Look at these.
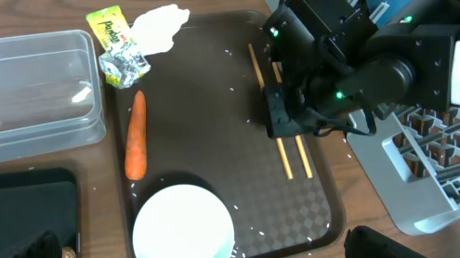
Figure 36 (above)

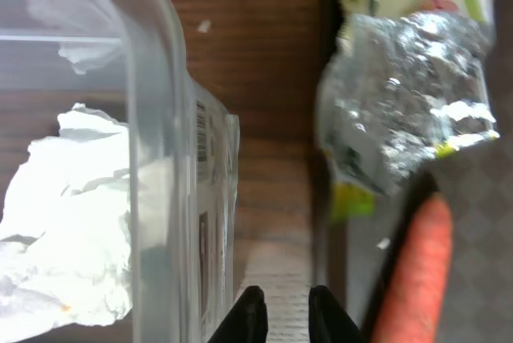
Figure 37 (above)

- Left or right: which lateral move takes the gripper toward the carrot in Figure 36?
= left
